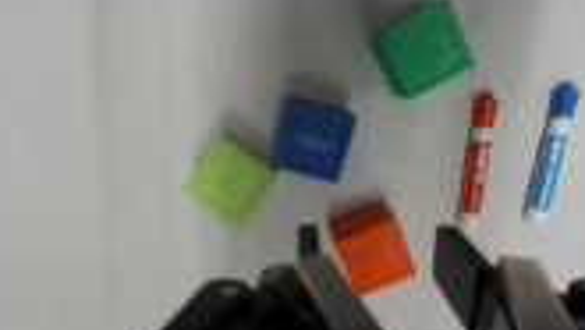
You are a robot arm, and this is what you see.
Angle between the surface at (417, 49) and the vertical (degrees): 87
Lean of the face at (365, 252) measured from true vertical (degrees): 87
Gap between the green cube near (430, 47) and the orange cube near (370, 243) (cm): 10
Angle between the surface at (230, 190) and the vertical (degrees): 89
